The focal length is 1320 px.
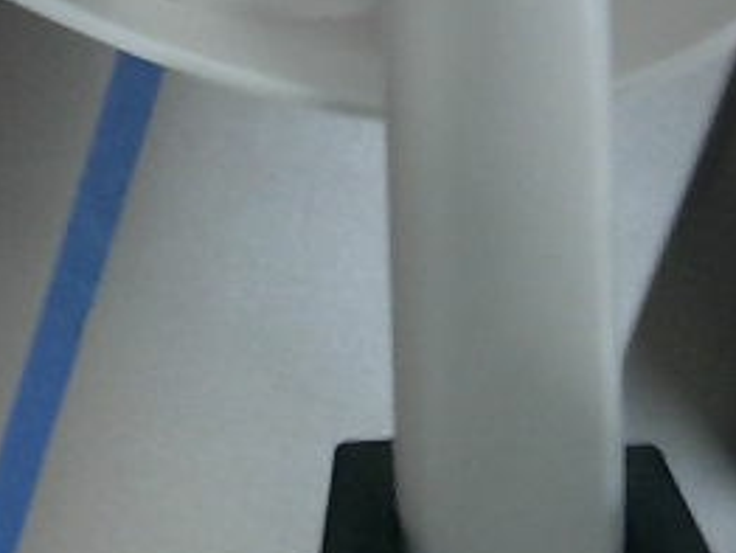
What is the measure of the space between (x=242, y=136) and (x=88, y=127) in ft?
0.106

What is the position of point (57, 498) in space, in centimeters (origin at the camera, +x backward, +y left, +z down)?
(-28.0, 6.5, 4.6)

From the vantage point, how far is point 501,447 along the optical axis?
0.136 metres

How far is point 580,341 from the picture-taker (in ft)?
0.448

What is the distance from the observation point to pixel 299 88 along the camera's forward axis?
0.200 metres

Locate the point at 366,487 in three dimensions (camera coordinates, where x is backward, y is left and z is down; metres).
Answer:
(-0.147, 0.000, 0.023)

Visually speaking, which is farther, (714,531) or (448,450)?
(714,531)

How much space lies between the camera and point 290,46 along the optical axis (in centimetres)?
21.5

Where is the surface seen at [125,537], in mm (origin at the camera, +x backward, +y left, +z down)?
(-293, 53, 57)

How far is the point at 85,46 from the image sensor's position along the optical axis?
0.246 metres

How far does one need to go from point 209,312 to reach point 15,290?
0.042m

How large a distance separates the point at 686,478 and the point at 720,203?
0.278 ft

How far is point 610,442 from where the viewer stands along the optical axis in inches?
5.42

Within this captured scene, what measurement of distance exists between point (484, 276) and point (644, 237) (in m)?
0.205

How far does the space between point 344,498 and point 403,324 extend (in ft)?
0.068

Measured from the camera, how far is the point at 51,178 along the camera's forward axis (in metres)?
0.253

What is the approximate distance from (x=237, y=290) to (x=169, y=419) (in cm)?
3.2

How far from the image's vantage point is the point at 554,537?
13.6cm

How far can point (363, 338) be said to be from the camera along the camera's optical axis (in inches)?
11.92
